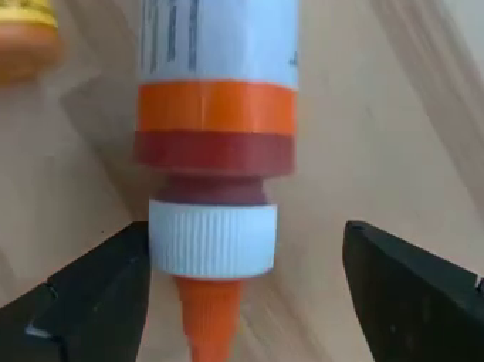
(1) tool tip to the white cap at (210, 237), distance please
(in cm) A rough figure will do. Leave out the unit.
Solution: 2
